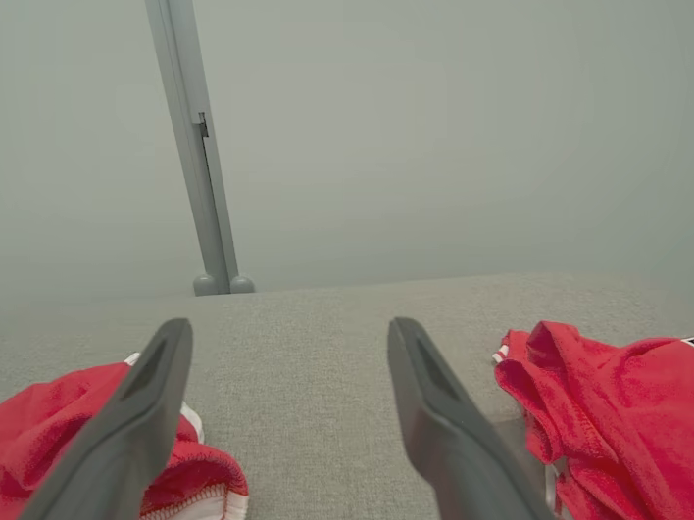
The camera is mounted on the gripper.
**Please verify whether the lens is less than 0.1 m from the jersey near 692,445. (Y/N)**
N.

**Distance from the jersey near 692,445 to the surface at 587,383?**
0.052 m.

**Compared with the surface at 639,457, is the surface at 25,267 farther from the camera? (Y/N)**
Y.

**Depth comparison between the surface at 95,37 and the surface at 246,446: which is farther?**
The surface at 95,37.

**which one closer to camera, the surface at 587,383 or the surface at 301,180?**
The surface at 587,383.

**How far is the surface at 617,401 from me, looking through this camera?**
0.256 m.

